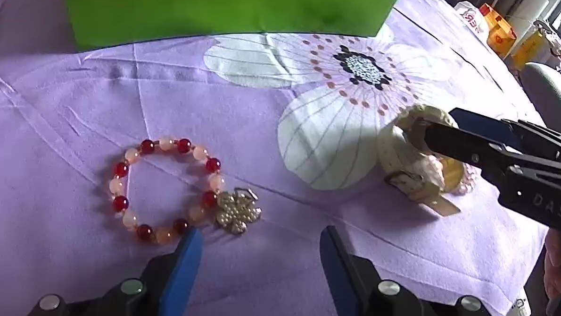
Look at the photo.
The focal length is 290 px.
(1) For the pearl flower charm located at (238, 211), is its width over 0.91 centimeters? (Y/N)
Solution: Y
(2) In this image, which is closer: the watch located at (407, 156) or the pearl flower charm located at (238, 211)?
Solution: I'd say the pearl flower charm.
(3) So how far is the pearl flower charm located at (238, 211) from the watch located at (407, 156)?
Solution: 11 centimeters
